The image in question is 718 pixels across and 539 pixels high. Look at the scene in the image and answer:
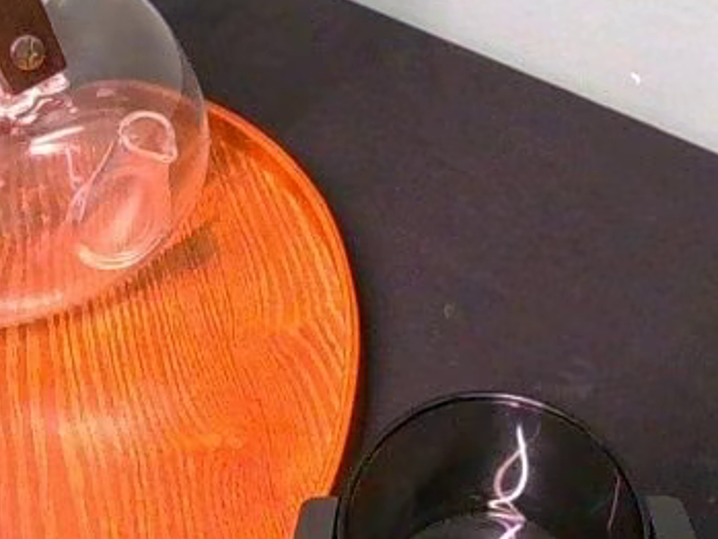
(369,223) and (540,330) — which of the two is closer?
(540,330)

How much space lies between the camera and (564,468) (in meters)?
0.182

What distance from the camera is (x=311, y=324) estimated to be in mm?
281

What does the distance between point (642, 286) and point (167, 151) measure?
0.165 meters

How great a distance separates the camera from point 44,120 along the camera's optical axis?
25.0 cm

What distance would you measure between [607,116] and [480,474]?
0.695ft

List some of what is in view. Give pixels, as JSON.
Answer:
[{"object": "glass", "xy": [496, 498]}]

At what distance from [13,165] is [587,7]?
23.0cm

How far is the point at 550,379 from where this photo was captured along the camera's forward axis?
25.6 centimetres

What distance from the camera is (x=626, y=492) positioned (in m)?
0.168

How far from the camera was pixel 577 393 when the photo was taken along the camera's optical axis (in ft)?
0.825

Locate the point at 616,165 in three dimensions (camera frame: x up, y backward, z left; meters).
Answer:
(0.043, -0.325, -0.106)

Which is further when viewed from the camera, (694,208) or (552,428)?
(694,208)

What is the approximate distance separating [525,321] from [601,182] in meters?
0.081

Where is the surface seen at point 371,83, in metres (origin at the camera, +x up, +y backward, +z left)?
(0.087, -0.383, -0.007)

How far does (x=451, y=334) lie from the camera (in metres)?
0.274

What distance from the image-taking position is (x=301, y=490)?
0.237m

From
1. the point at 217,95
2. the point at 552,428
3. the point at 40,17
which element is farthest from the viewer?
the point at 217,95
